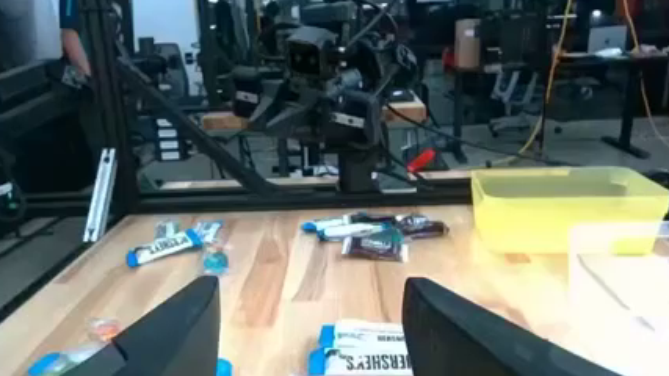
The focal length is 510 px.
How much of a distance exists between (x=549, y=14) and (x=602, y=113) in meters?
1.198

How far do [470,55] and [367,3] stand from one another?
11.086ft

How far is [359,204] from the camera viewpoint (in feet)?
2.490

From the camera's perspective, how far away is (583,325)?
1.454 feet

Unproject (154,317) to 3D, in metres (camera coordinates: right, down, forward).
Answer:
(-0.029, 0.021, 0.080)

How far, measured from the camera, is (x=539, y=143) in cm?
424.1

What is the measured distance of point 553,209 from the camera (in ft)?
1.849

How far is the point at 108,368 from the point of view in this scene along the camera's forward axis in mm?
62

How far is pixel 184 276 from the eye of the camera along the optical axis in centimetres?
55.0

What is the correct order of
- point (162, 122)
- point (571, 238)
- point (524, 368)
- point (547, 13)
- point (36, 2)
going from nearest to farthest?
point (524, 368) → point (571, 238) → point (162, 122) → point (36, 2) → point (547, 13)

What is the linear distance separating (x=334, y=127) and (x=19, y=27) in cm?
322.9

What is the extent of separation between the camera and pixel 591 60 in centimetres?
382.7

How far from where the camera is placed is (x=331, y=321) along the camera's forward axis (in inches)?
17.88

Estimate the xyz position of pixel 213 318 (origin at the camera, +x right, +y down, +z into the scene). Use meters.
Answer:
(-0.022, 0.024, 0.091)

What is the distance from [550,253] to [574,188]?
0.442ft

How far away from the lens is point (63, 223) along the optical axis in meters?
0.772

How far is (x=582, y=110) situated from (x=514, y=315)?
452.3cm

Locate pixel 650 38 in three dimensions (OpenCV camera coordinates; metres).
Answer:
(2.447, -1.155, 4.341)

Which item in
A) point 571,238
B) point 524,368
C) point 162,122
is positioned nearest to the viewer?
point 524,368

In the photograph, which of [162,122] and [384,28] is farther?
[162,122]

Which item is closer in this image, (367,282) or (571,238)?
(367,282)

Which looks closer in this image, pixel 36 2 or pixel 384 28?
pixel 384 28

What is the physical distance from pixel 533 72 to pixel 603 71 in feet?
3.058
